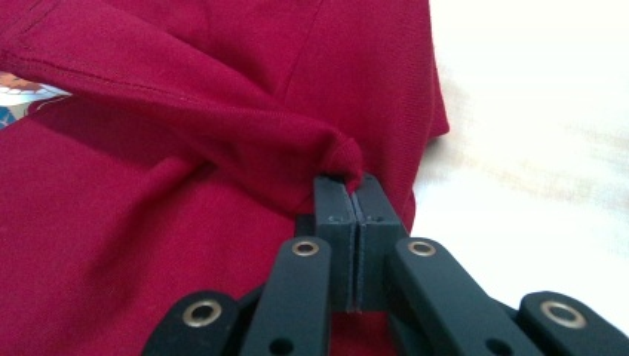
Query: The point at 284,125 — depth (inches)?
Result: 4.7 in
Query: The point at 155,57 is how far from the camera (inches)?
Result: 6.2 in
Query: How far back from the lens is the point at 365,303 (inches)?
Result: 3.2 in
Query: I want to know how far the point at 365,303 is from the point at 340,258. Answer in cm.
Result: 1.3 cm
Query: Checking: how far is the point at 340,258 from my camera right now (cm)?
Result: 8.0 cm
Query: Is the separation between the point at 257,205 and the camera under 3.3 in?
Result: No
